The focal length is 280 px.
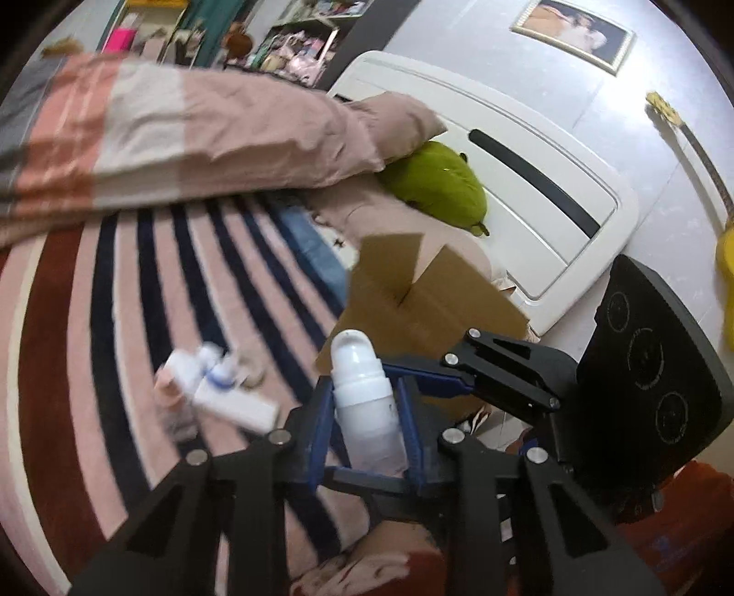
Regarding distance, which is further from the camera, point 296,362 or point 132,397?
point 296,362

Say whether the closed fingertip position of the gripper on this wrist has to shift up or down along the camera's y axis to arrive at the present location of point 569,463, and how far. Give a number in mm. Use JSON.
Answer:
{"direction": "down", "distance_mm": 36}

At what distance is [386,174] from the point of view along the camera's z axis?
76.0cm

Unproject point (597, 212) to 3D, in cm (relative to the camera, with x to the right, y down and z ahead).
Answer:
(66.9, -28.2, 56.7)

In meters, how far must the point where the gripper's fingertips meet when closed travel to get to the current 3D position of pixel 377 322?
0.114

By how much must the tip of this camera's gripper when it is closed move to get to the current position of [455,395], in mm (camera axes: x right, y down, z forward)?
(45, 8, 0)

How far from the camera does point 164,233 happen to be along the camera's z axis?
1.171 feet

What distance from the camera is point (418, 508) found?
79mm

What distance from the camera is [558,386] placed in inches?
4.74

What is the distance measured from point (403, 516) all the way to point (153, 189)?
0.521 m

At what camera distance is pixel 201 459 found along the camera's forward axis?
63 mm

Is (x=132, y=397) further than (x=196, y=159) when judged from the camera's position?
No

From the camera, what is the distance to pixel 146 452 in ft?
0.541

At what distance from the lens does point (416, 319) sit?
0.390 metres

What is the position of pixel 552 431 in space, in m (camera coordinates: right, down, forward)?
(0.090, 0.058, 0.104)

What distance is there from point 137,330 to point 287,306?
0.687 ft

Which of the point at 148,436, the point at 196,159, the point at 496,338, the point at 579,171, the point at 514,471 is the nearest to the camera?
the point at 514,471

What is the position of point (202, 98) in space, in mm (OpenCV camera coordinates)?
(-309, -404, 353)

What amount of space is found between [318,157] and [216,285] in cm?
36.3

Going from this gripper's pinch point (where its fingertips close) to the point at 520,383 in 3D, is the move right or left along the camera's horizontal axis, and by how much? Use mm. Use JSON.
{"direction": "right", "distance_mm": 80}

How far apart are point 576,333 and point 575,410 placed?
832mm

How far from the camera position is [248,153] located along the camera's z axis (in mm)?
425

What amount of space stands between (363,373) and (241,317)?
0.268 metres

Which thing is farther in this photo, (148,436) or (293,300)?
(293,300)

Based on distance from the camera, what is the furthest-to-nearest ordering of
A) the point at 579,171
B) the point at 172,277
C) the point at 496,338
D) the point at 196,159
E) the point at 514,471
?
1. the point at 579,171
2. the point at 196,159
3. the point at 172,277
4. the point at 496,338
5. the point at 514,471

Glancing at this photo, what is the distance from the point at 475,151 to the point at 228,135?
76.4cm

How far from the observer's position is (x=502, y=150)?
727mm
